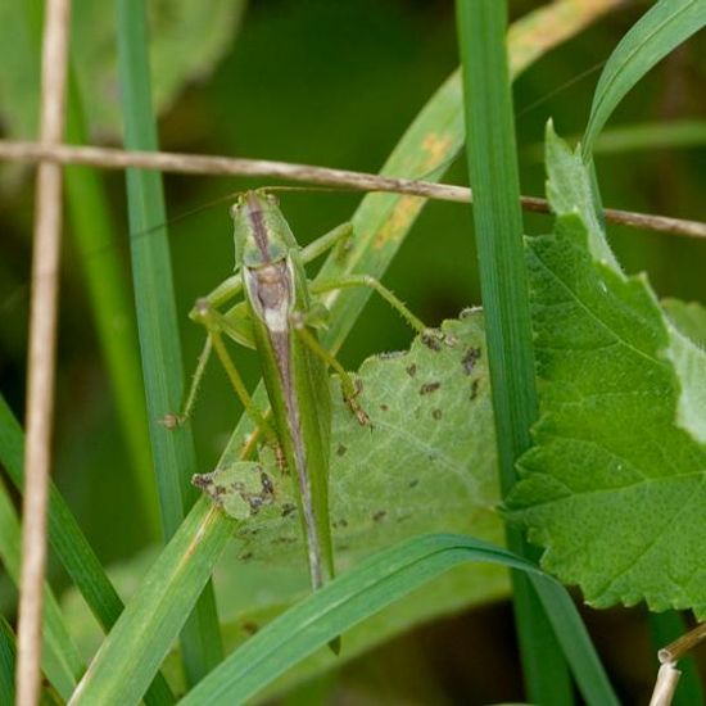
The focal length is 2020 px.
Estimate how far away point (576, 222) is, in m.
0.19
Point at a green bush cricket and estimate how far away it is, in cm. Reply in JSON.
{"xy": [285, 353], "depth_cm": 21.9}
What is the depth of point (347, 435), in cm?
21.7
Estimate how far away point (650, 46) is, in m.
0.21
